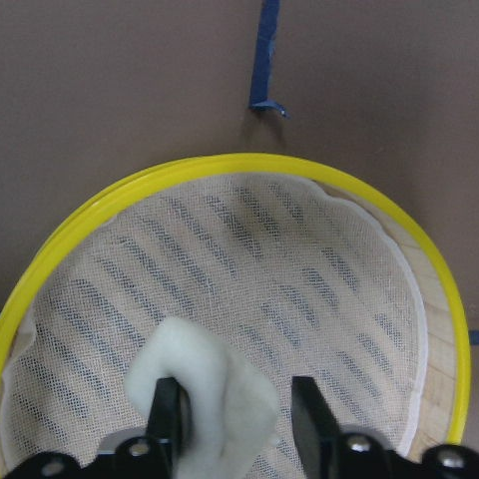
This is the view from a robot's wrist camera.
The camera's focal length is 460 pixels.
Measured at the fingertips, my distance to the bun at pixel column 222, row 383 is 0.9 centimeters.
